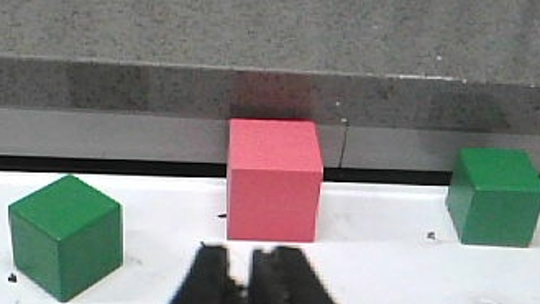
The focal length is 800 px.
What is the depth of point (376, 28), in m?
0.620
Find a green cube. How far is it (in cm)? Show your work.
Location: (66, 227)
Opposite edges: (15, 264), (120, 209)
Apparent span = √((120 - 15)² + (264 - 209)²) = 119 px
Actual span ≈ 7.4 cm
Distance from the camera = focal length × actual span / apparent span = 800 × 7.4 / 119 = 49.7 cm
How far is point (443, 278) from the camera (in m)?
0.523
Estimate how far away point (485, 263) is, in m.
0.538
